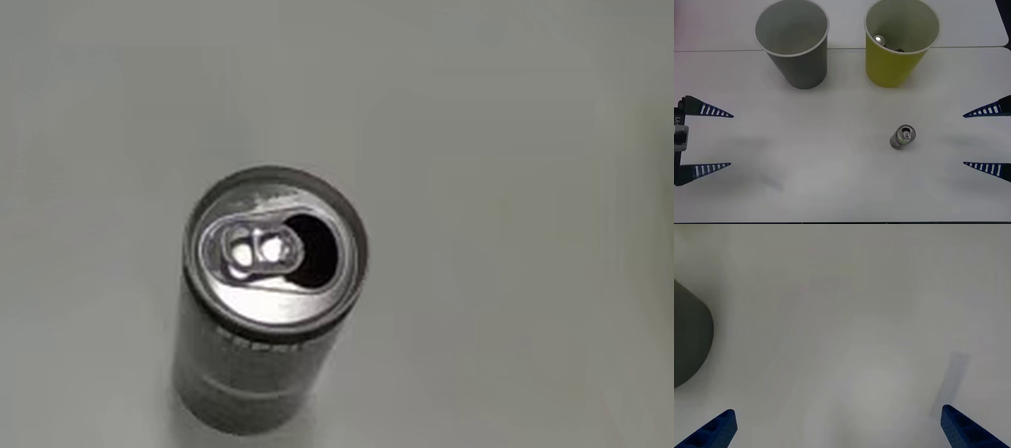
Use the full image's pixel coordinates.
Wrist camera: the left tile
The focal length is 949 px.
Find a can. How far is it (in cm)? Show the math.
Position in the image: (267, 308)
Endpoints: (180, 294), (350, 309)
Apparent span = sqrt((350 - 180)**2 + (309 - 294)**2) = 171 px
Physical span ~ 4.7 cm
Depth = focal length * physical span / apparent span = 949 * 4.7 / 171 = 26.1 cm
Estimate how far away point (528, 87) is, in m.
0.418
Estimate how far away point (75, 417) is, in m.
0.334
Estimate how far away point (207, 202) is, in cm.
26.4
